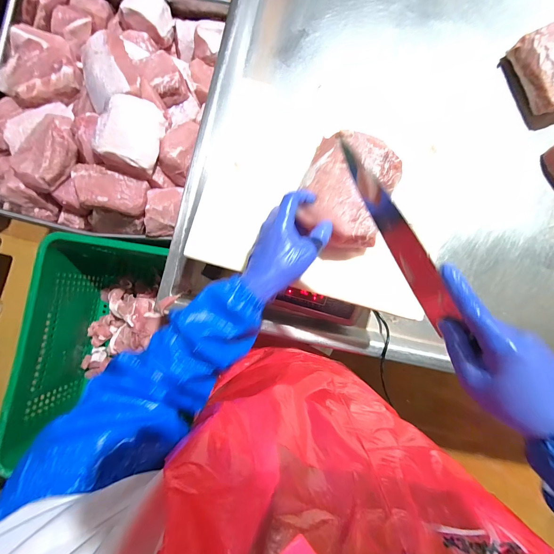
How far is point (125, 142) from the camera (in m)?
0.588
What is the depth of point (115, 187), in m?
0.609
